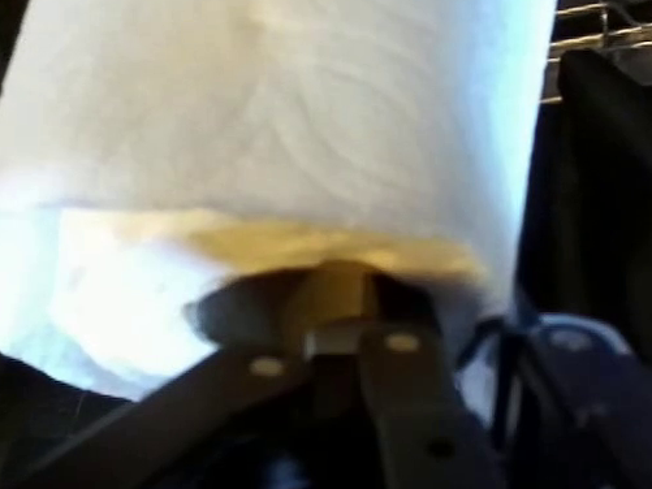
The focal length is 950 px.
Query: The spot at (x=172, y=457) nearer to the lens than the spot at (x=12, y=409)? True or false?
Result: True
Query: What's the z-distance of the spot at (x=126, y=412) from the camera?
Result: 11.1 centimeters
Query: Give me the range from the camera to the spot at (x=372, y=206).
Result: 14.0 centimeters
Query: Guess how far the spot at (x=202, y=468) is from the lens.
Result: 10.4 centimeters
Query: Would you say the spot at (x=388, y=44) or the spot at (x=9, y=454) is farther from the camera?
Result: The spot at (x=9, y=454)
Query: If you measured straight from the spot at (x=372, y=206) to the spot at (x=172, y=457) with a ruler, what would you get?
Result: 5.2 centimeters
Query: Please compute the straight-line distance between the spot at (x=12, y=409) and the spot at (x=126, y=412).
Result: 86.2 centimeters
